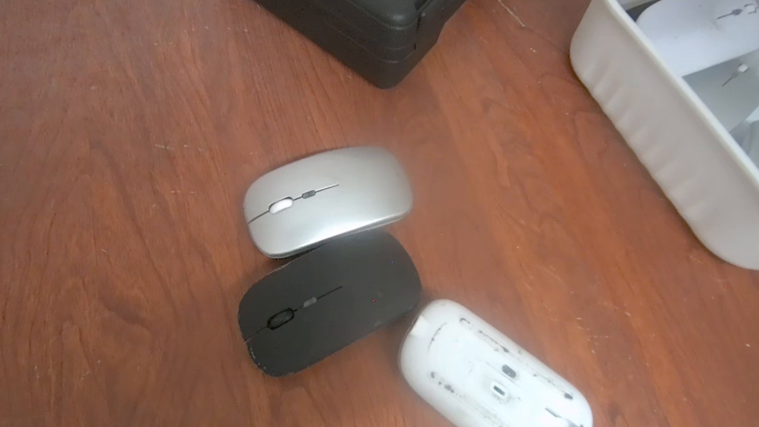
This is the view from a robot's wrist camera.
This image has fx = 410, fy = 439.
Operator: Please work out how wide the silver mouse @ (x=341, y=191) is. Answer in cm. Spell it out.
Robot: Five centimetres.
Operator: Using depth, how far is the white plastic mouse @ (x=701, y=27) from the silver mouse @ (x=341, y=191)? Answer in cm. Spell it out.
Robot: Twenty-nine centimetres.
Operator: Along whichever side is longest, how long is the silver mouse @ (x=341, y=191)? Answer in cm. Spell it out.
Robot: Eleven centimetres.
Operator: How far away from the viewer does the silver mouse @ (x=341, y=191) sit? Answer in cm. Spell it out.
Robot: Twenty-six centimetres.
